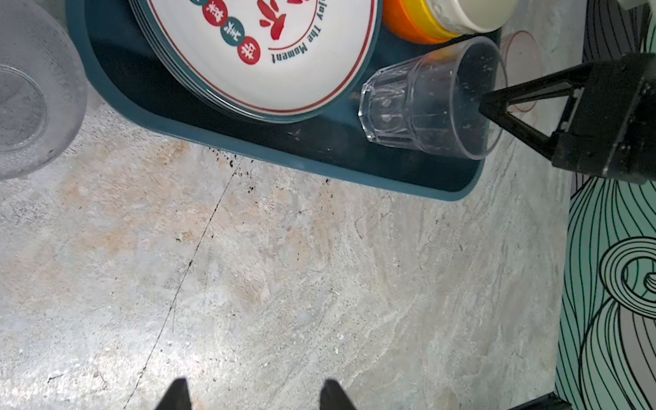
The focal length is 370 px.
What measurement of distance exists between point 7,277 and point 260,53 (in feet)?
0.69

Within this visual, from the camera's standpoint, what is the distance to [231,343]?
11.41 inches

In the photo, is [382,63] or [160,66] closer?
[160,66]

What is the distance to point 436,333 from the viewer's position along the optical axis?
0.47 m

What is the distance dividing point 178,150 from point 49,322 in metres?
0.13

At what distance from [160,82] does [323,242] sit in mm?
192

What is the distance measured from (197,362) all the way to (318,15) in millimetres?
266

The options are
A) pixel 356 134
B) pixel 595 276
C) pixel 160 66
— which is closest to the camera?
pixel 160 66

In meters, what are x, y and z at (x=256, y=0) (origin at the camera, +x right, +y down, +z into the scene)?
(-0.052, -0.135, 0.248)

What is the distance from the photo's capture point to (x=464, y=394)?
525 mm

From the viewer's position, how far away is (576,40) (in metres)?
0.68

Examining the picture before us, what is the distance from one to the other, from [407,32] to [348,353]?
28.2cm

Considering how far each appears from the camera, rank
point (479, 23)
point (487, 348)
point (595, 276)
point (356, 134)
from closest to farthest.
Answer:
point (479, 23)
point (356, 134)
point (487, 348)
point (595, 276)

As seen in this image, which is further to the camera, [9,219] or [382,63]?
[382,63]

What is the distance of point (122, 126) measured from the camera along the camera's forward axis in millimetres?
220

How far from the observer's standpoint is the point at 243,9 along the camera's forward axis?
24.2 centimetres

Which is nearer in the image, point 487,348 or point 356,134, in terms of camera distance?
point 356,134

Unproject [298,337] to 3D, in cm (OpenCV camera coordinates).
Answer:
(-3.0, 11.0, 33.6)

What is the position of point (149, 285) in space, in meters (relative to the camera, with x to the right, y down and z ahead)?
(-0.126, 0.053, 0.242)

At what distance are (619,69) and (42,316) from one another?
1.239 ft

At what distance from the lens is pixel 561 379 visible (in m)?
0.76

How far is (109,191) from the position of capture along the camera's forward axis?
21.9cm

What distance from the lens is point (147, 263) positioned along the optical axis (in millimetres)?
239
